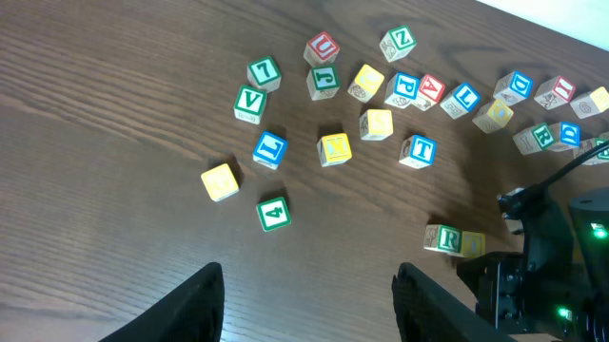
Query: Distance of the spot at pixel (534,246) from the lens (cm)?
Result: The depth is 27.3 cm.
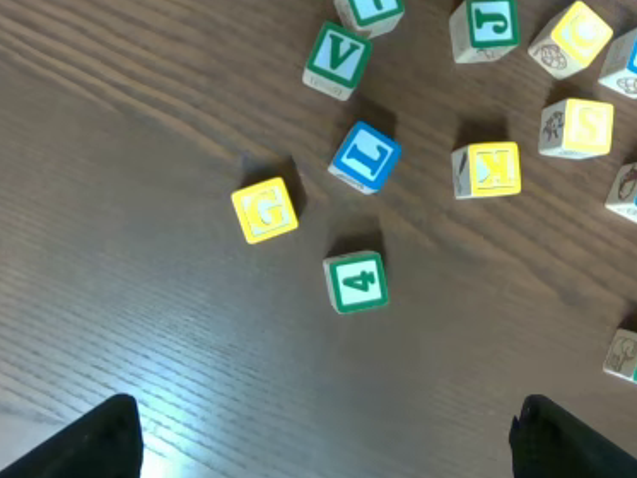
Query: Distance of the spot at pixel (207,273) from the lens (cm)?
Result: The depth is 33.7 cm.
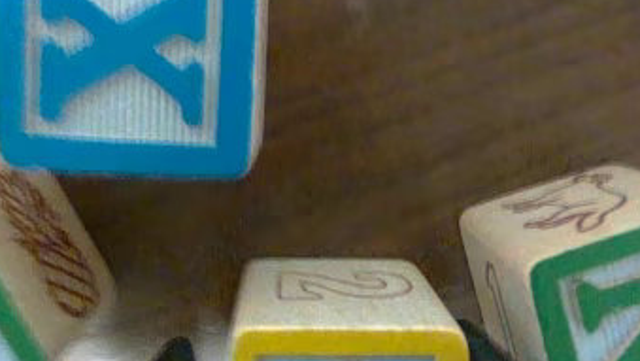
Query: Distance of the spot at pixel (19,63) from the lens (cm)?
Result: The depth is 6.9 cm.
